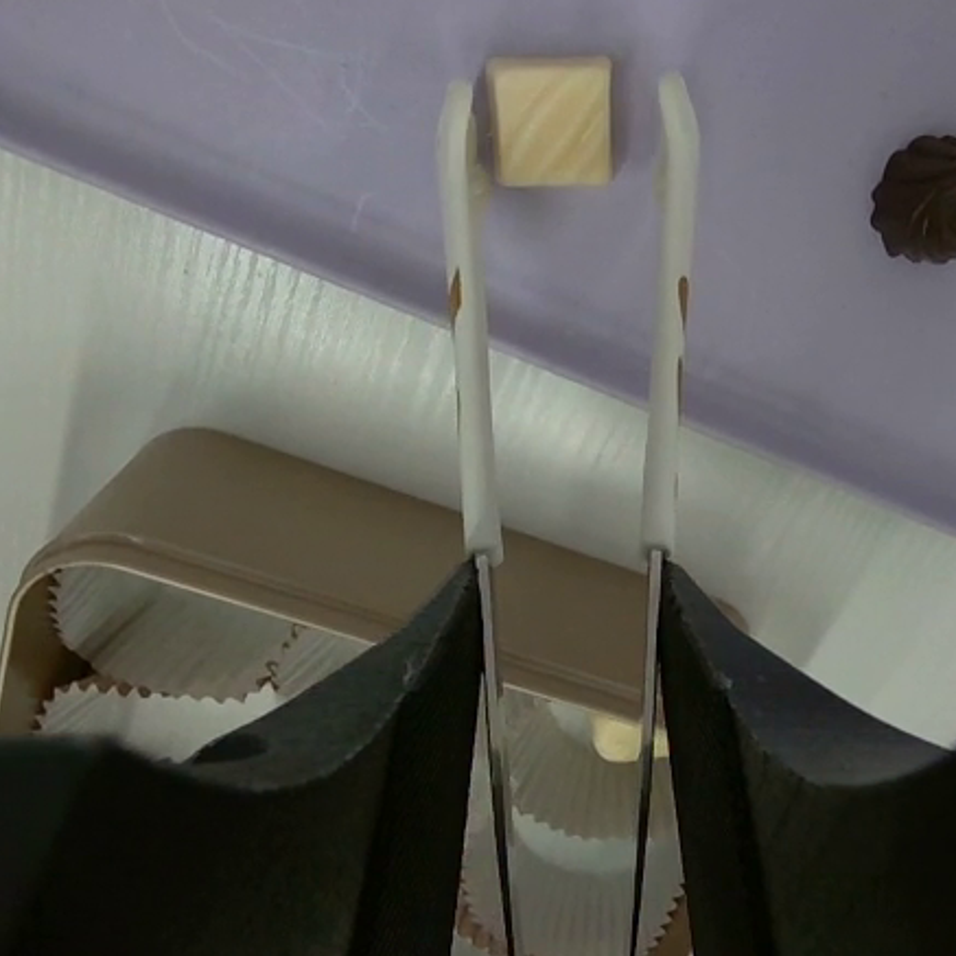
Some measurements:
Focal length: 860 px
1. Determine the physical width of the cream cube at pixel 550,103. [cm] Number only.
2.5
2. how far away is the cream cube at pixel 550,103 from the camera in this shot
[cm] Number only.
17.5
